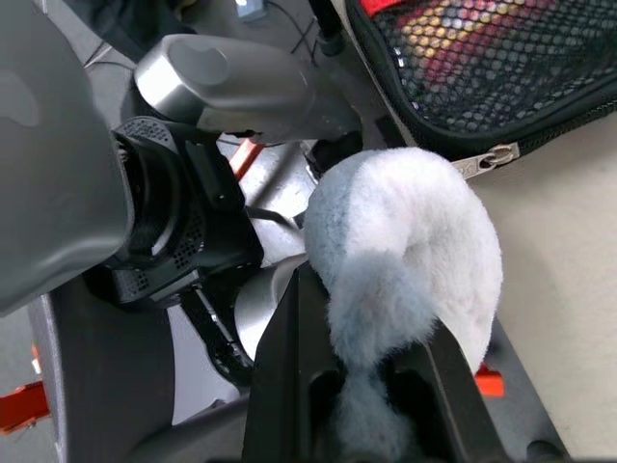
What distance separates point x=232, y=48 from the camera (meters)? 0.340 m
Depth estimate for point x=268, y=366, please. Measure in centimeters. 6.4 cm
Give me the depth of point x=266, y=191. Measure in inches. 43.7 in
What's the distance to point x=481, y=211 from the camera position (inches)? 3.7 in
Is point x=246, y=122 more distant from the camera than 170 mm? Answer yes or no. yes
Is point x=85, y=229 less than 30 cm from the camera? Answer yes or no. yes
